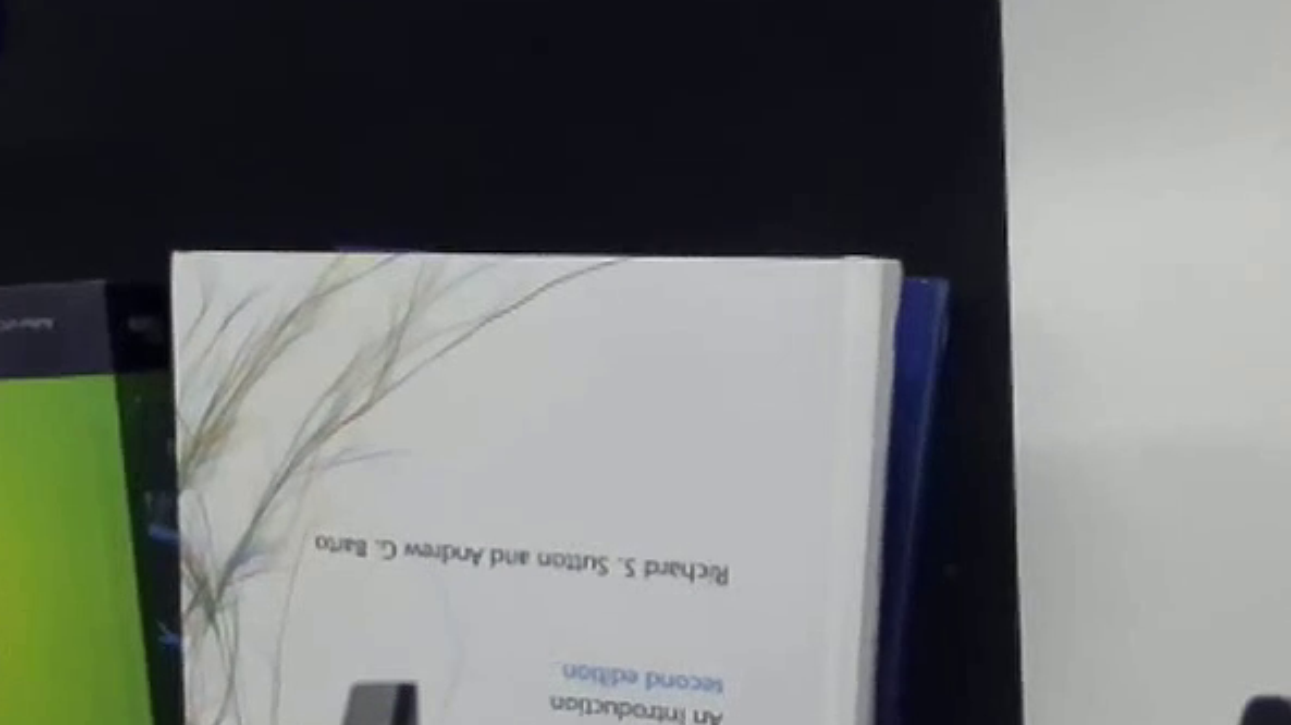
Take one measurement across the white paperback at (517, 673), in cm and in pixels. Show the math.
Physical size ≈ 18.5 cm
Opposite edges: (186, 669), (872, 679)
Size in the image = sqrt((872 - 186)^2 + (679 - 669)^2) = 686 px
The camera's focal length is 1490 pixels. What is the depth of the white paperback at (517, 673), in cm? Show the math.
Depth = focal length * physical size / size in the image = 1490 * 18.5 / 686 = 40.2 cm
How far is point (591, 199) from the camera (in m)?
0.481
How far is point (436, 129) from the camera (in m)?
0.493
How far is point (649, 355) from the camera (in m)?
0.359
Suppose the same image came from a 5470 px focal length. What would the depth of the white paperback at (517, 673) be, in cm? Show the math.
Depth = focal length * physical size / size in the image = 5470 * 18.5 / 686 = 147.5 cm
